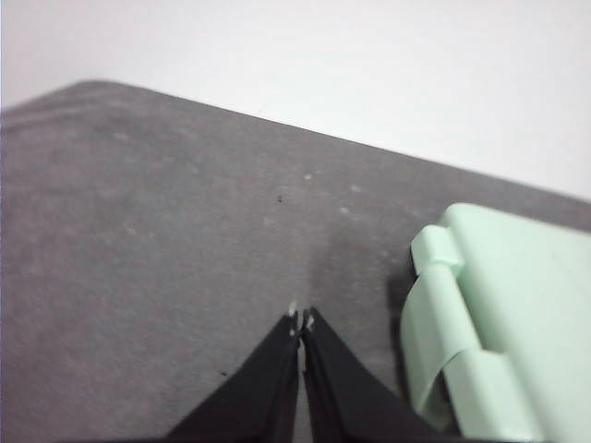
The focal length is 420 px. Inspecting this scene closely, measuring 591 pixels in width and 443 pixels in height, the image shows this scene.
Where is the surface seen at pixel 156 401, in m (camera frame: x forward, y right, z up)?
(0.233, -0.080, -0.099)

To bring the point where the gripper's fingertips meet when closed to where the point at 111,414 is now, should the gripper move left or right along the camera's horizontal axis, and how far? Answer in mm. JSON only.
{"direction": "left", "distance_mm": 101}

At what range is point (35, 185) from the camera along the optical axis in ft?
1.24

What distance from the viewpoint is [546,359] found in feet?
0.67

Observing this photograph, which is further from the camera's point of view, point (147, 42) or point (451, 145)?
point (451, 145)

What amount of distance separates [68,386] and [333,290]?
20.0 cm

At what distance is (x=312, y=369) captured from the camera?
0.10m

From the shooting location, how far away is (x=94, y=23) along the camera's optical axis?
0.65 m

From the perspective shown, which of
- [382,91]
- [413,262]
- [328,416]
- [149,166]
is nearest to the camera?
[328,416]

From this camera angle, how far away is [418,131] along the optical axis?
705mm

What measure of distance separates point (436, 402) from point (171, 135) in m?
0.45

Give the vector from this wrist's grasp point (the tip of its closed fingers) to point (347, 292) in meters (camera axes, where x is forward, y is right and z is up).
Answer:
(0.232, 0.037, -0.030)

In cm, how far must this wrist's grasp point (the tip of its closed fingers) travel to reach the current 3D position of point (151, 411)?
15.0

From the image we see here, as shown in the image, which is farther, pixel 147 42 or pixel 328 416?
pixel 147 42

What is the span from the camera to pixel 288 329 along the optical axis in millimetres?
104

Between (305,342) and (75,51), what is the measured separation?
2.423ft

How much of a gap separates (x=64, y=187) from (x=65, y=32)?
411 mm

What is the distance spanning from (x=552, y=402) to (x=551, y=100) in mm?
627

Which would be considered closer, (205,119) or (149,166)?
(149,166)

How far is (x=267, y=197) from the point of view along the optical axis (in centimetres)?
46.5

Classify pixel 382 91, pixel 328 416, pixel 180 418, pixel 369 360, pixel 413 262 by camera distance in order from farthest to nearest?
pixel 382 91 > pixel 413 262 > pixel 369 360 > pixel 180 418 > pixel 328 416

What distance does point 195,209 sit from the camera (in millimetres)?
410

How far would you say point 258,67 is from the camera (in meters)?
0.67

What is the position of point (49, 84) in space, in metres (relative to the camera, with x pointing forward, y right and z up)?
(0.699, -0.419, 0.229)

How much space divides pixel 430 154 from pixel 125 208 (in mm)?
523

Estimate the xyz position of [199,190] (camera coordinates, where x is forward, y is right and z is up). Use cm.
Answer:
(44.3, -10.8, 3.3)

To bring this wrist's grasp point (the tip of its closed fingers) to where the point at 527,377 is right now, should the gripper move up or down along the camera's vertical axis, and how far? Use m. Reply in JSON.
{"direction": "down", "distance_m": 0.043}
